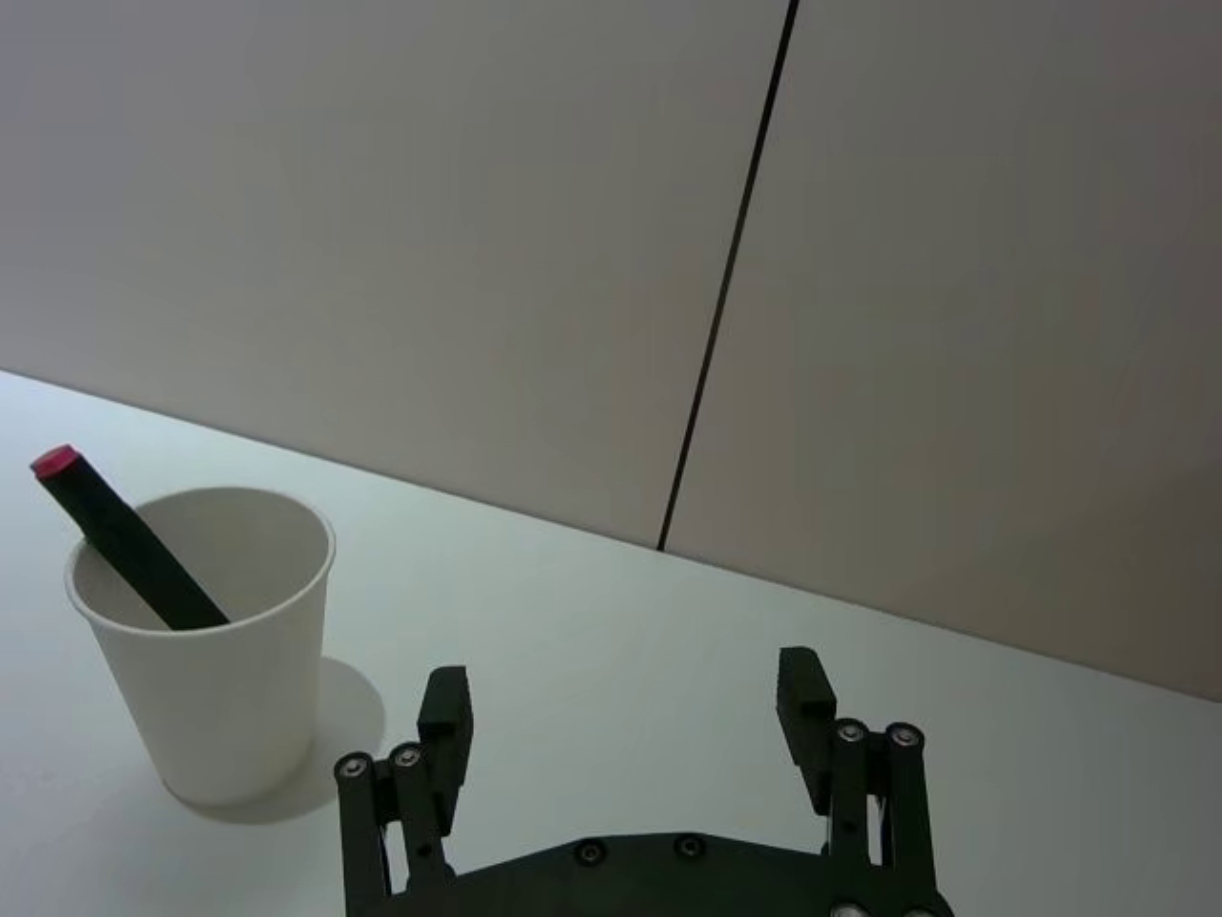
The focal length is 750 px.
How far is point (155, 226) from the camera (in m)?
0.473
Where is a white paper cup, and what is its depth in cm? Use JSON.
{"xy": [222, 698], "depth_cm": 26.8}
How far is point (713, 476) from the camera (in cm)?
47.1
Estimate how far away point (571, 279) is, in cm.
42.9
